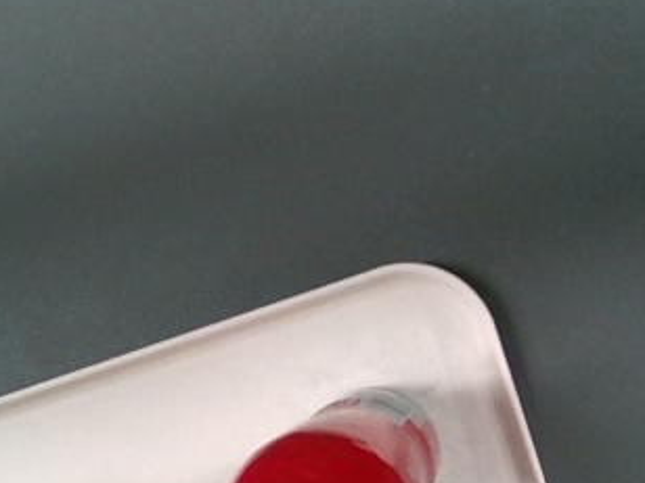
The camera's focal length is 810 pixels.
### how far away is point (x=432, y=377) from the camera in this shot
About 308 millimetres

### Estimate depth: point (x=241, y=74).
About 333 millimetres

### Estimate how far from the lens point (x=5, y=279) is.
About 342 millimetres

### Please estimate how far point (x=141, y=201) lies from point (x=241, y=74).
About 65 millimetres

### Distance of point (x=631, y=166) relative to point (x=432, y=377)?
About 110 millimetres

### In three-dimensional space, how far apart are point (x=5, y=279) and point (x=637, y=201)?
About 256 millimetres

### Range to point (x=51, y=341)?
About 337 millimetres

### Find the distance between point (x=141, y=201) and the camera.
About 335 millimetres

